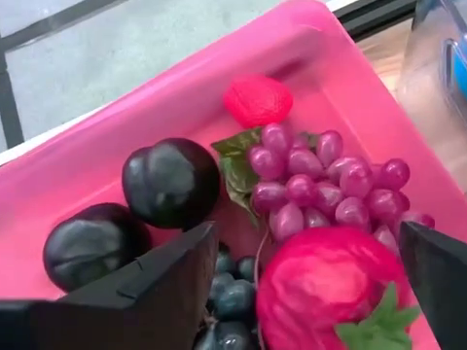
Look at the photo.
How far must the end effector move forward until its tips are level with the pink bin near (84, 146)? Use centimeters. Approximately 8.6 cm.
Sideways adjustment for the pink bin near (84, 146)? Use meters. Left: 0.129 m.
